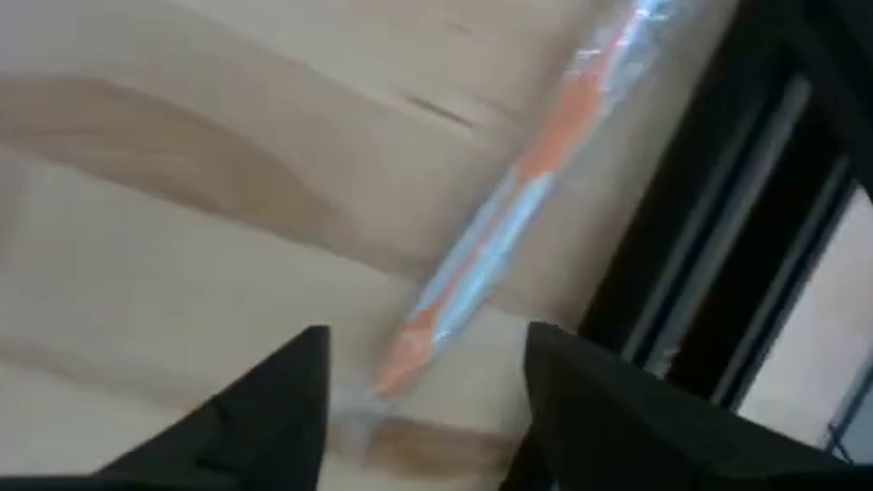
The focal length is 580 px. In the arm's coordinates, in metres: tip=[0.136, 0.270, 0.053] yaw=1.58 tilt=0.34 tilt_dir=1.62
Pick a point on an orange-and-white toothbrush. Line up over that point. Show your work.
Orange-and-white toothbrush: pixel (532, 208)
Where the gripper would land: (348, 246)
Gap right in the picture ≈ 0.062 m
Gap up in the picture ≈ 0.005 m
Picture right, in the arm's axes = (cos(yaw), sin(yaw)) = (cos(1.58), sin(1.58)) = (-0.009, 1.000)
Picture up, in the arm's axes = (-sin(yaw), cos(yaw)) = (-1.000, -0.009)
Move = gap right * picture right + gap up * picture up = 0.062 * (-0.009, 1.000) + 0.005 * (-1.000, -0.009) = (-0.006, 0.062) m
Goal = tip + move = (0.136, 0.270) + (-0.006, 0.062) = (0.130, 0.332) m
Length of the move = sqrt((-0.006)^2 + 0.062^2) = 0.062 m
Lined up to begin with (within 0.02 m)? 0.062 >= 0.02, so no
